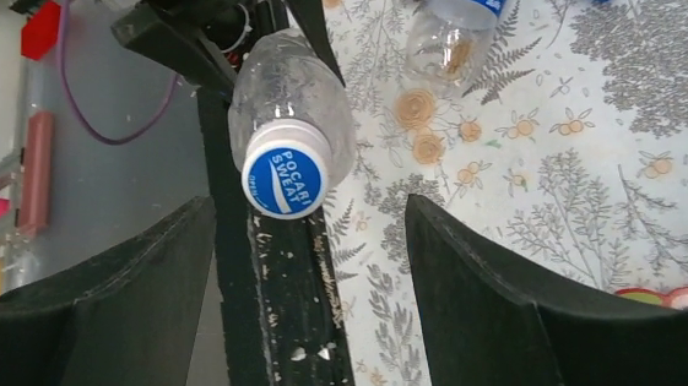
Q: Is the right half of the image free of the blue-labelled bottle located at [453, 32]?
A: No
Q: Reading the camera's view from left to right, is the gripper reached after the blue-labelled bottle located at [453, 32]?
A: No
